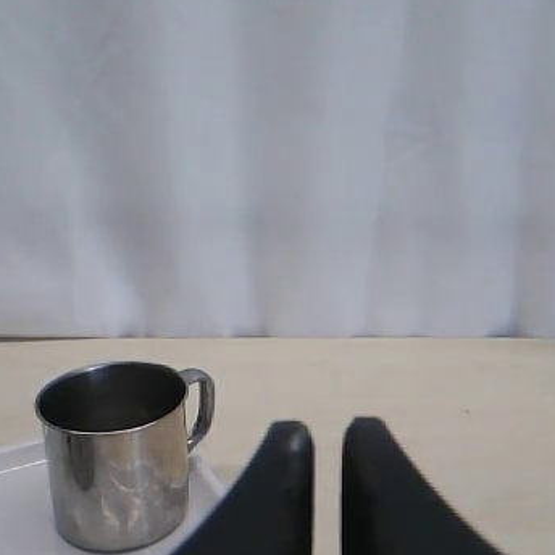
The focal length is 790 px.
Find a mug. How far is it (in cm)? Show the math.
Position in the image: (118, 447)
Opposite edges: (119, 361), (148, 543)
Apparent span = √((148 − 119)² + (543 − 361)²) = 184 px
Physical span ≈ 10.6 cm
Depth = focal length × physical span ÷ apparent span = 790 × 10.6 ÷ 184 = 45.5 cm
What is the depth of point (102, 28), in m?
0.607
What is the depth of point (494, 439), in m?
0.578
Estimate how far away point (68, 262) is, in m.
0.684
